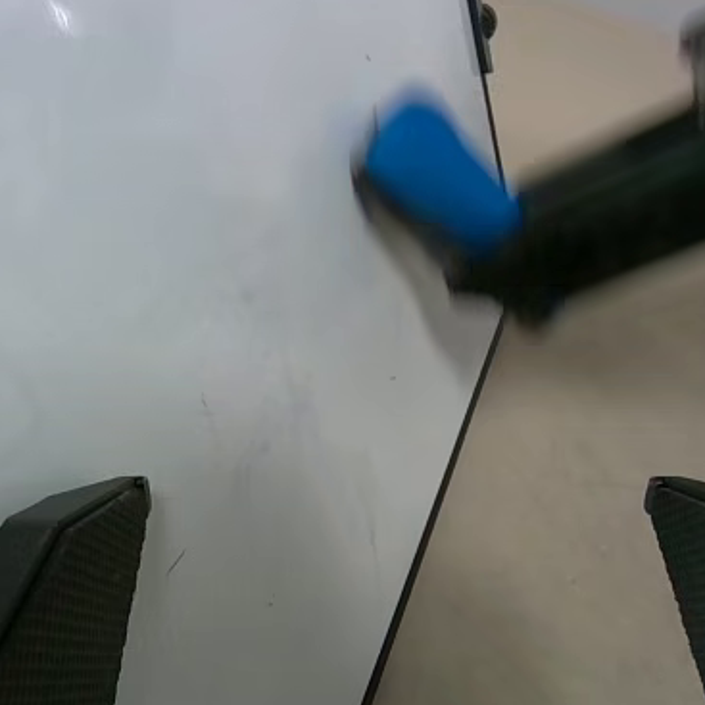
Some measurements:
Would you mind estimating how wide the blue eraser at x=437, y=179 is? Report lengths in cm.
Something like 2.0 centimetres.
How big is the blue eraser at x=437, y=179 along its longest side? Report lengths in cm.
Roughly 3.9 centimetres at its longest.
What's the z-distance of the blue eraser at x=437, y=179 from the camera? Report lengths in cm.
16.6 centimetres, roughly.
